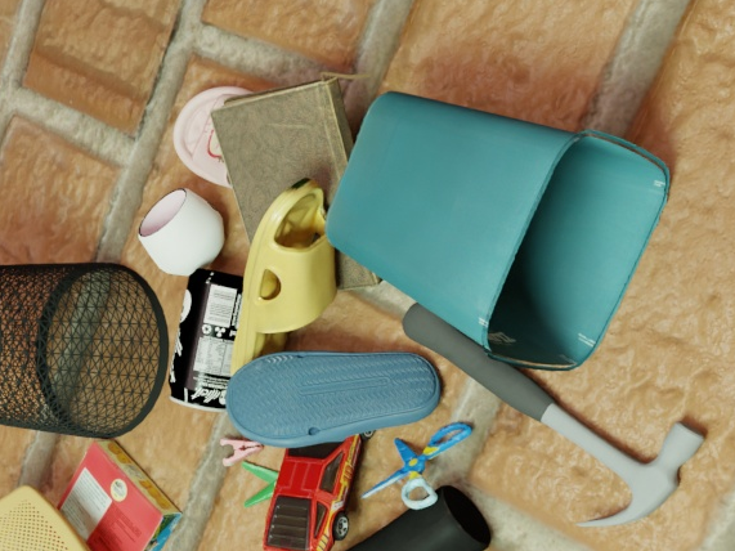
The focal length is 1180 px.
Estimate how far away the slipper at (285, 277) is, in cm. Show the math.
Edges: (305, 179), (280, 350)
Actual span parallel to the image plane ≈ 17.4 cm
Apparent span = √((305 − 280)² + (350 − 179)²) = 173 px
Distance from the camera = focal length × actual span / apparent span = 1180 × 17.4 / 173 = 118.7 cm
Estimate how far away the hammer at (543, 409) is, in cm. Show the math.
Edges: (401, 320), (696, 453)
Actual span parallel to the image plane ≈ 30.1 cm
Apparent span = √((696 − 401)² + (453 − 320)²) = 324 px
Distance from the camera = focal length × actual span / apparent span = 1180 × 30.1 / 324 = 109.6 cm
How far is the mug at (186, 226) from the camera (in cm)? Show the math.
Edges: (213, 207), (155, 264)
Actual span parallel to the image plane ≈ 9.2 cm
Apparent span = √((213 − 155)² + (264 − 207)²) = 81 px
Distance from the camera = focal length × actual span / apparent span = 1180 × 9.2 / 81 = 134.0 cm
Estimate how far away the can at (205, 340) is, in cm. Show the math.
Edges: (218, 272), (194, 408)
Actual span parallel to the image plane ≈ 15.2 cm
Apparent span = √((218 − 194)² + (408 − 272)²) = 138 px
Distance from the camera = focal length × actual span / apparent span = 1180 × 15.2 / 138 = 130.0 cm
